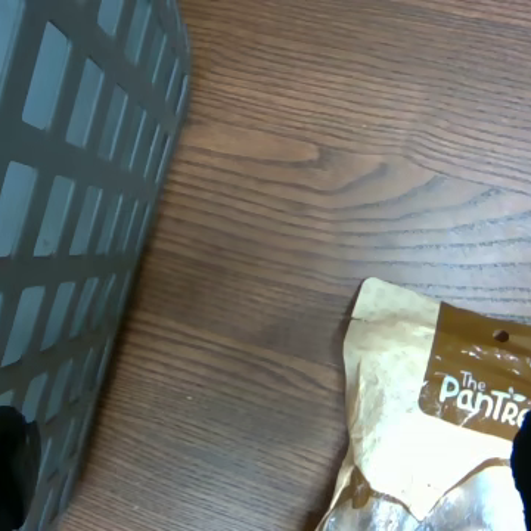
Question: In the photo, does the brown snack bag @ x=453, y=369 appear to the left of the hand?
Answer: No.

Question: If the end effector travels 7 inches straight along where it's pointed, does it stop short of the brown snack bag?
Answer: No.

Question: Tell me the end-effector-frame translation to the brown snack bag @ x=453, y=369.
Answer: Right by 3.9 inches; down by 3.2 inches; forward by 4.9 inches.

